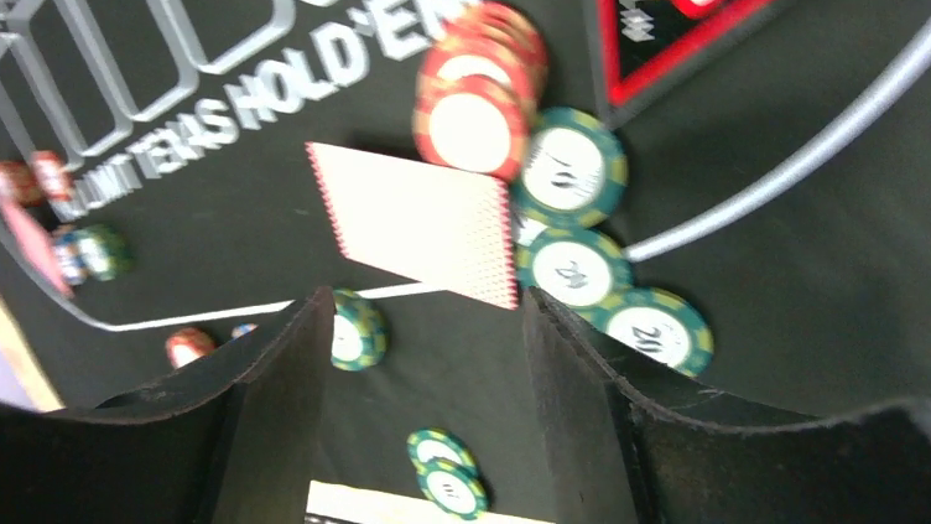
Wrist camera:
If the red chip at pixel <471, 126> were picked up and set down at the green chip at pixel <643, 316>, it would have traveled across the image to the right.
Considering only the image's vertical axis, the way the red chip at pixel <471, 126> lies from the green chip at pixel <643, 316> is up.
